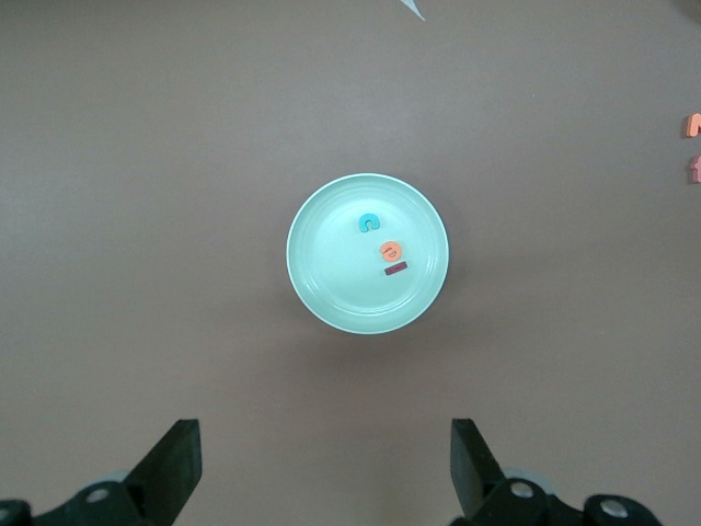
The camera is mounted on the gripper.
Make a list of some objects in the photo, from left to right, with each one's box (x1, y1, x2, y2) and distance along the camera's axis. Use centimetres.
- turquoise plate: [287, 173, 449, 334], 53.6 cm
- orange letter: [380, 241, 402, 262], 53.1 cm

